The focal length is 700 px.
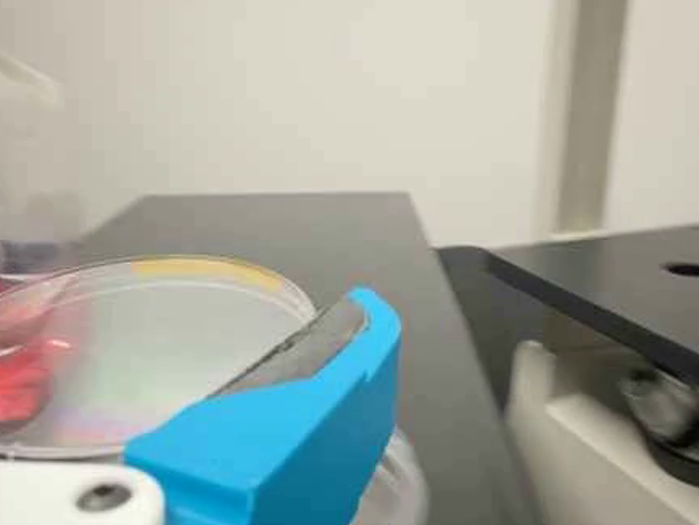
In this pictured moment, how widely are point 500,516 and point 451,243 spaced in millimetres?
919

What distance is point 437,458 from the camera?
23.2 centimetres

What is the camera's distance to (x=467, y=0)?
3.331ft

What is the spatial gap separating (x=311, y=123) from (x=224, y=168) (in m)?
0.153

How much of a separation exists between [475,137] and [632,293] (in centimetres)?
79.2

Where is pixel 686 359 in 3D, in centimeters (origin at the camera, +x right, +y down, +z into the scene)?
(12.1, 3.5, 25.3)

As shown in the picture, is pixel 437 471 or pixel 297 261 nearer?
pixel 437 471

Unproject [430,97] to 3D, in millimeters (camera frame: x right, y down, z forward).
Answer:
(123, -251, 1052)

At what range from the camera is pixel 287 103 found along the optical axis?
105.7 centimetres

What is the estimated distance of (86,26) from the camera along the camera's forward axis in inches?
40.72

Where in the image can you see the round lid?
(113,358)

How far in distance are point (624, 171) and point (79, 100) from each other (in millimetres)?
843

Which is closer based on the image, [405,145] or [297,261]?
[297,261]

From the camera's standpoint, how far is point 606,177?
42.7cm

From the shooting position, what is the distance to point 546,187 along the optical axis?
0.427 metres

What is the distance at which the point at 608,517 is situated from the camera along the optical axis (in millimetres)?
352

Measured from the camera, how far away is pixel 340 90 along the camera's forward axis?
1050mm

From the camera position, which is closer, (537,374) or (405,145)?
(537,374)
